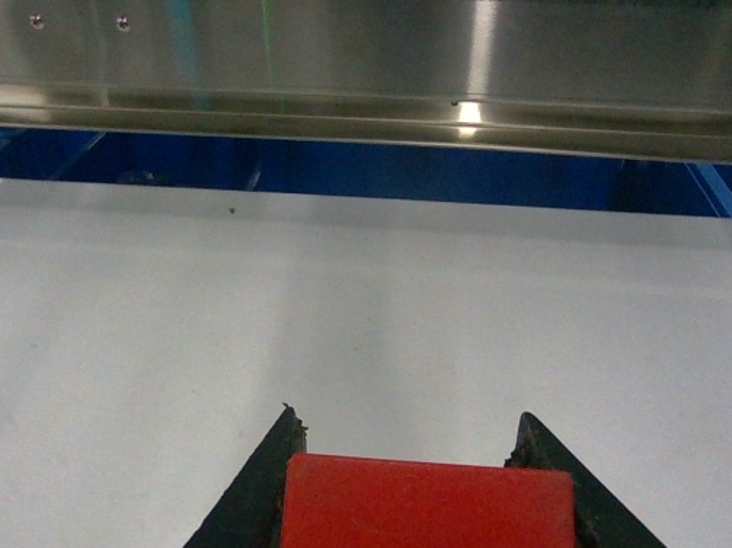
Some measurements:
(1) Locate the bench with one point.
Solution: (341, 314)
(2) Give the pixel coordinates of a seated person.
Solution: I don't see a seated person.
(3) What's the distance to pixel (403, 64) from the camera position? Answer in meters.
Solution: 0.355 metres
